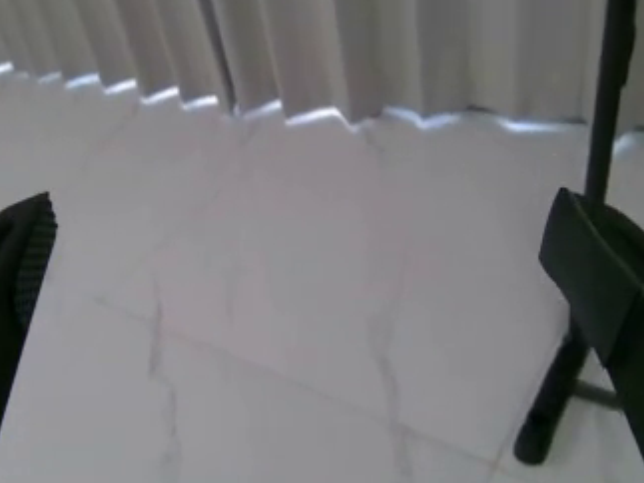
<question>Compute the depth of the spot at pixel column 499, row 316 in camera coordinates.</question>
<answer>About 1.116 m.</answer>
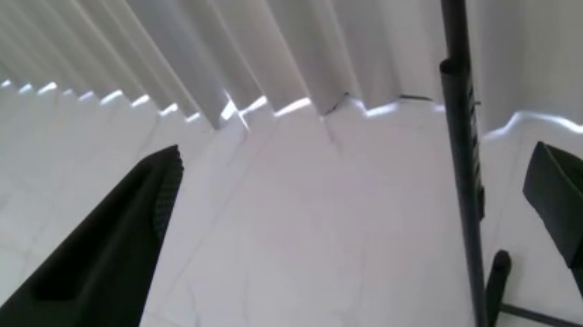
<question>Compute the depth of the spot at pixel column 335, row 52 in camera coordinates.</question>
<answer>About 1.403 m.</answer>
